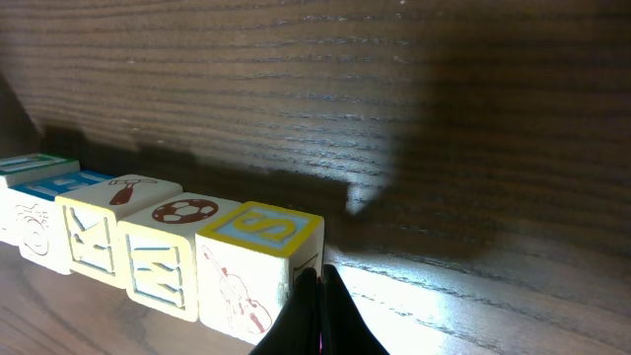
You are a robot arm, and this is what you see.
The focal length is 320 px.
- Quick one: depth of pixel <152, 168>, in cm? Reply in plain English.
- About 13.0cm from the camera.
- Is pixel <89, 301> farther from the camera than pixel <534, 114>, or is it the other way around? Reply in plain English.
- It would be pixel <89, 301>.
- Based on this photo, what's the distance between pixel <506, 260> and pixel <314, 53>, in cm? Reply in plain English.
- 8.0cm
